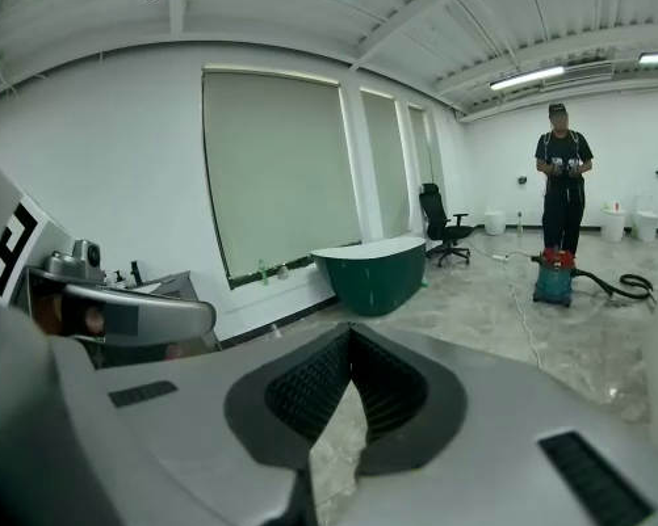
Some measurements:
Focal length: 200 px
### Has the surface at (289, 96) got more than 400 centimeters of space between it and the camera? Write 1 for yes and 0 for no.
0

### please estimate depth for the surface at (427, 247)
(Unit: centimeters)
296.5 centimeters

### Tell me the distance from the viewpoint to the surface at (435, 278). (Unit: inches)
86.5 inches

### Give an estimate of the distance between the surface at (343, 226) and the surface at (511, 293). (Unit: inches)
76.3 inches

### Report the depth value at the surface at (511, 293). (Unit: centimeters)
146.6 centimeters

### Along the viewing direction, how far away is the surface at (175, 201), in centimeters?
131.3 centimeters

